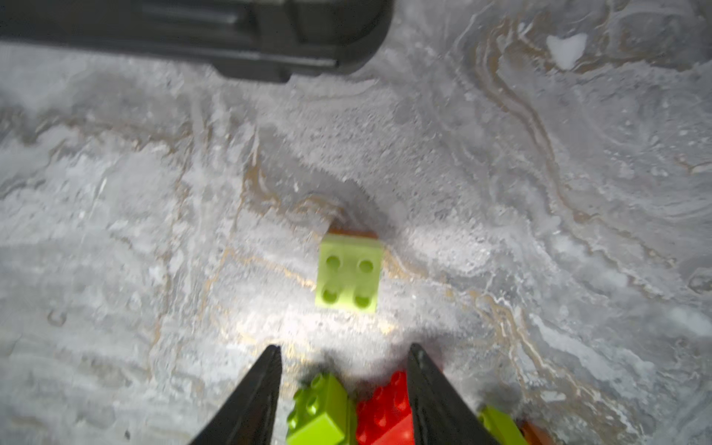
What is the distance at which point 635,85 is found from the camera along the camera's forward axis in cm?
14.2

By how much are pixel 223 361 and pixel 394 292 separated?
0.425ft

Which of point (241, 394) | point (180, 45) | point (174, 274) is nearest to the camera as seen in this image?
point (241, 394)

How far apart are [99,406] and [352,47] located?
0.937 feet

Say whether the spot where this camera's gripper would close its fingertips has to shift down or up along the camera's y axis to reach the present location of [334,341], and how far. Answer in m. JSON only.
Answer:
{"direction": "down", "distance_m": 0.028}

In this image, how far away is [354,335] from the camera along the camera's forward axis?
17.0 cm

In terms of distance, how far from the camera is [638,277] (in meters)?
0.155

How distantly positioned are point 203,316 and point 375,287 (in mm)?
128

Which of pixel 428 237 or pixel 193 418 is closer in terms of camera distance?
pixel 428 237

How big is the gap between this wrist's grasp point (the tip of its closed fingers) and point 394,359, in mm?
92

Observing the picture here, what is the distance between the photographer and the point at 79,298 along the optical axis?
0.176 metres

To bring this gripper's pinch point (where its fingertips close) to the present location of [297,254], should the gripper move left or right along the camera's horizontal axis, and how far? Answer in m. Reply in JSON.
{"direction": "left", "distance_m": 0.032}

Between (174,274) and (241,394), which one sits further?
(174,274)

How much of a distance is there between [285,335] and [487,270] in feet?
0.460

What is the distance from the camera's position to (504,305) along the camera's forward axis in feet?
0.531

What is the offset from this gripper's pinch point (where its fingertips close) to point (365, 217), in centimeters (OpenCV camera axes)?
(1.2, -5.1, 6.3)

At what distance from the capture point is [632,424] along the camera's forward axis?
6.63 inches

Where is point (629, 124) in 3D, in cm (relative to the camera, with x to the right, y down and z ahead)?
(16.5, -5.0, 14.4)

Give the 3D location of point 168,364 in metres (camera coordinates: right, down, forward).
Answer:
(-0.128, 0.099, 0.180)

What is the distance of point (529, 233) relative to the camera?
155 millimetres

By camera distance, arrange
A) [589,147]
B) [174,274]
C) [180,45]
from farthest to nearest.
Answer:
1. [174,274]
2. [589,147]
3. [180,45]

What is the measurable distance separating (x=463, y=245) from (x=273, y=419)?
5.21 inches

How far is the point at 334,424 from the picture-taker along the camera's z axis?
145 mm

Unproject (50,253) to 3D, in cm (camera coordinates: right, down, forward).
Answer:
(-20.5, 2.3, 17.2)

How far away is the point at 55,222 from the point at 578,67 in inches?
13.47

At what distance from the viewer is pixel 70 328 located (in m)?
0.180
